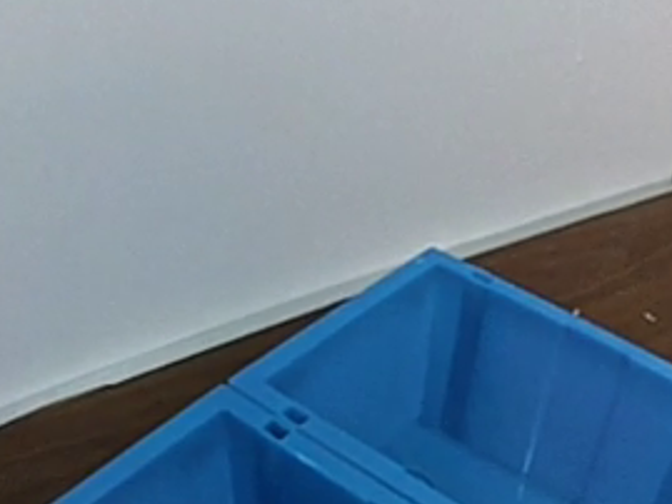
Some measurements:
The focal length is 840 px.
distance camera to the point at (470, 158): 65.8 centimetres.
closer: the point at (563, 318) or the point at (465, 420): The point at (563, 318).
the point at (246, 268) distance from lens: 58.5 centimetres.
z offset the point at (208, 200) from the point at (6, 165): 9.0 centimetres.
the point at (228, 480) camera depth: 35.9 centimetres.
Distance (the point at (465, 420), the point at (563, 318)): 9.8 centimetres.
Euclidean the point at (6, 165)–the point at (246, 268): 19.2 centimetres.
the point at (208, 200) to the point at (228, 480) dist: 22.9 centimetres.
